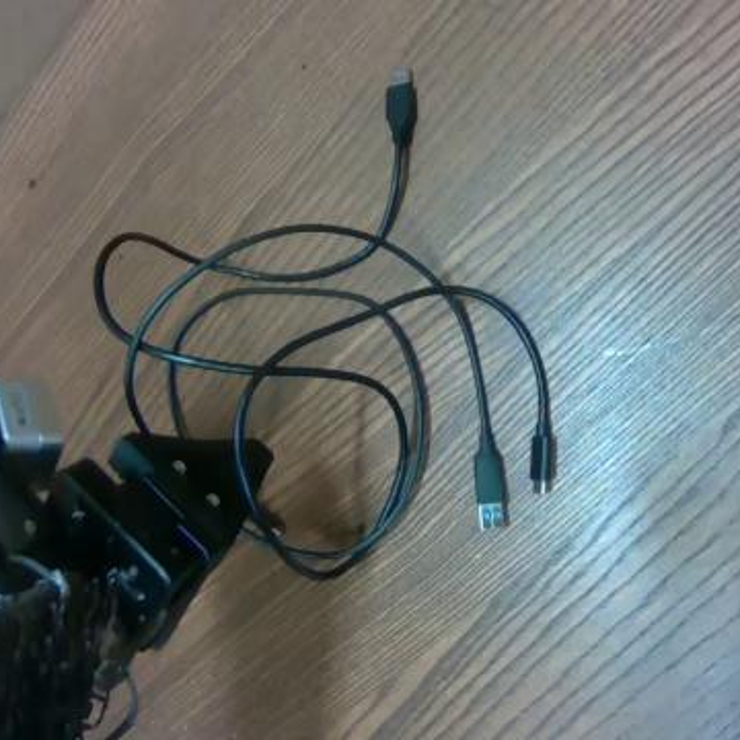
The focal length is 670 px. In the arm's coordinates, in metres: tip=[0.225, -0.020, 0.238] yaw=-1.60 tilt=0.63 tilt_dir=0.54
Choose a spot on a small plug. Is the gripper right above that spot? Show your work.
Small plug: at (401, 101)
Where the gripper would land: (634, 483)
Error right in the picture ≈ -0.127 m
Error up in the picture ≈ 0.217 m
Picture right, in the arm's axes = (cos(yaw), sin(yaw)) = (cos(-1.60), sin(-1.60)) = (-0.029, -1.000)
Picture up, in the arm's axes = (-sin(yaw), cos(yaw)) = (1.000, -0.029)
Move = error right × picture right + error up × picture up = -0.127 × (-0.029, -1.000) + 0.217 × (1.000, -0.029) = (0.221, 0.121) m
Goal = tip + move = (0.225, -0.020) + (0.221, 0.121) = (0.446, 0.101) m
Length of the move = √(0.221² + 0.121²) = 0.252 m
Lined up (within 0.02 m)? 0.252 ≥ 0.02, so no
